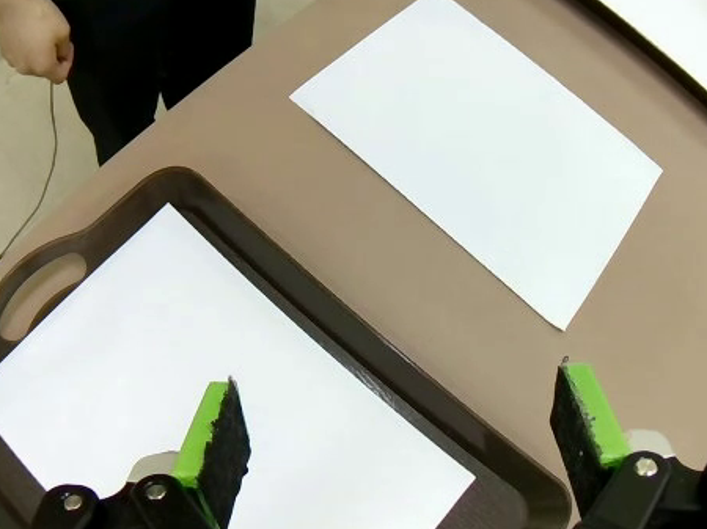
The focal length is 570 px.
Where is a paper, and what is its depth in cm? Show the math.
Position in the image: (538, 187)
Edges: (366, 38), (613, 252)
Size in the image = √((613 − 366)² + (252 − 38)²) = 327 px
Real size ≈ 29.5 cm
Depth = focal length × real size / size in the image = 570 × 29.5 / 327 = 51.4 cm
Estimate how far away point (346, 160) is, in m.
0.455
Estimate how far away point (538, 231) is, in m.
0.461
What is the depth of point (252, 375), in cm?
36.7
